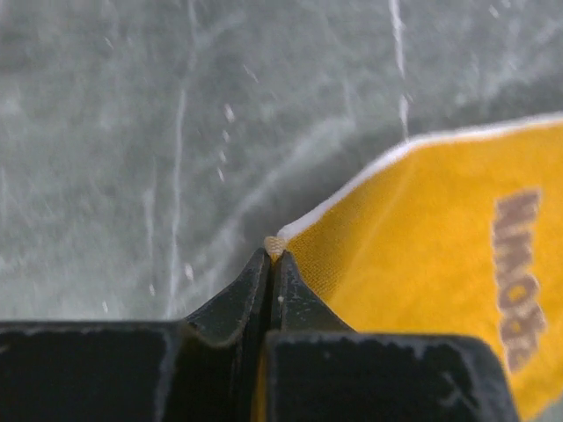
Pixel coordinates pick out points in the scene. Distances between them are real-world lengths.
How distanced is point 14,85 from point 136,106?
48 mm

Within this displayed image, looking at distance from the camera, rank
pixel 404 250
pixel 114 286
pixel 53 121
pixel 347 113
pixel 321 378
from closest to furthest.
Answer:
1. pixel 321 378
2. pixel 53 121
3. pixel 114 286
4. pixel 347 113
5. pixel 404 250

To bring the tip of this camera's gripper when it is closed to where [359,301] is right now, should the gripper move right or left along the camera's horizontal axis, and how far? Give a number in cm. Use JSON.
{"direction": "right", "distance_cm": 5.0}

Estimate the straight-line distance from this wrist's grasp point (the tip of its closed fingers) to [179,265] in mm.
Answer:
68

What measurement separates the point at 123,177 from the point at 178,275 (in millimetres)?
56

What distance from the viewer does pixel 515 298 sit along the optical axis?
0.273m

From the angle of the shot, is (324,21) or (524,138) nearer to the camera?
(324,21)

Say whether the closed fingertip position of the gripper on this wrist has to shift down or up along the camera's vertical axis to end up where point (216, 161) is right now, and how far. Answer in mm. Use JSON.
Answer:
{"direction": "up", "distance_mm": 43}

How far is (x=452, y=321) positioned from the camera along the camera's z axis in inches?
10.21

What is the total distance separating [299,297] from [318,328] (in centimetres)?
1.9

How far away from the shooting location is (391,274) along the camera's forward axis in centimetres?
23.7

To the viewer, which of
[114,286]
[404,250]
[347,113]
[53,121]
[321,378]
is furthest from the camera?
[404,250]

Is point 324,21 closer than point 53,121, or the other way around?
point 53,121

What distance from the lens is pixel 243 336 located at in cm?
7.0

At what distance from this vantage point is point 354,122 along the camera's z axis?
0.688ft

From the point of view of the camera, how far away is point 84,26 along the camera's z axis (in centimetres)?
16.3

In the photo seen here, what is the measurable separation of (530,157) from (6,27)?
0.973ft

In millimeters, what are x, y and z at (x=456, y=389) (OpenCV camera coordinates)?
(14, 15, 30)

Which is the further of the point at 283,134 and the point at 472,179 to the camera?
the point at 472,179

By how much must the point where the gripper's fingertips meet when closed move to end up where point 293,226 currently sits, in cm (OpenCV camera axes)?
(0.9, -1.0, 6.0)

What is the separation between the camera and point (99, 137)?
0.173m

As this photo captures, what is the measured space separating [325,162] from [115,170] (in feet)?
0.347

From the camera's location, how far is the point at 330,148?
208 millimetres

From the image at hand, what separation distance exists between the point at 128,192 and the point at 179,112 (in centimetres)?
4.5

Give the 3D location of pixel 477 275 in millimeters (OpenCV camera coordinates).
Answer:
(136, 45, 258)

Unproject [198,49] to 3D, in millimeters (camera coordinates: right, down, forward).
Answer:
(-39, -75, 179)

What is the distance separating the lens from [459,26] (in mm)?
219
